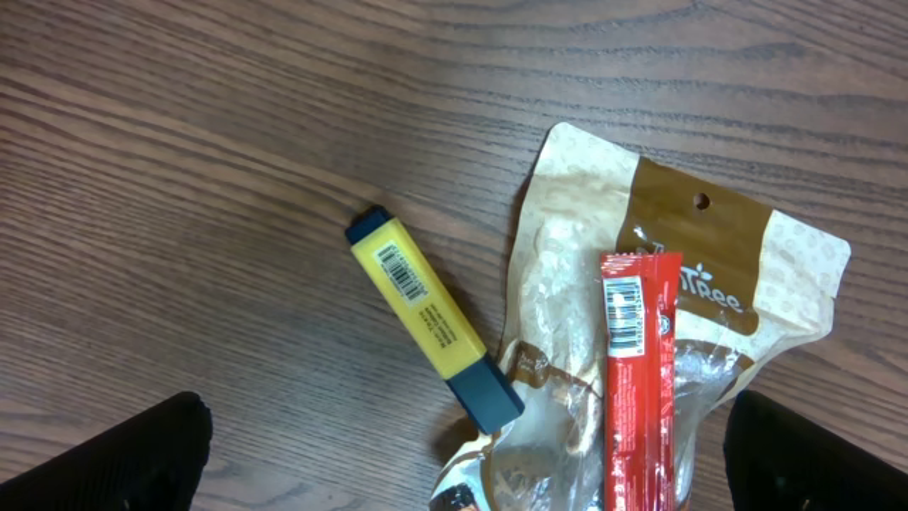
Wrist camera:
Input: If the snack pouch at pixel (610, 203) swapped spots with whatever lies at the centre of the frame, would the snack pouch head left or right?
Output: left
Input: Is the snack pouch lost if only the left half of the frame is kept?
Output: yes
